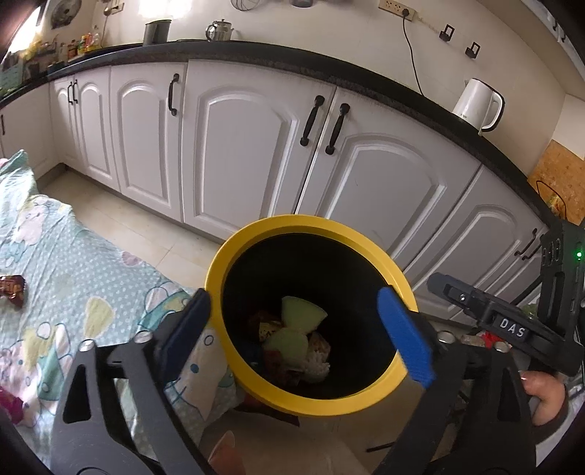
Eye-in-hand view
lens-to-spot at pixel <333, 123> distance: 45.9 centimetres
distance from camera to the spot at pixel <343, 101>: 42.0 centimetres
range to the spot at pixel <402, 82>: 73.7 centimetres
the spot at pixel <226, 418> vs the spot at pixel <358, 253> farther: the spot at pixel <358, 253>
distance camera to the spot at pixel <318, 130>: 47.9 centimetres
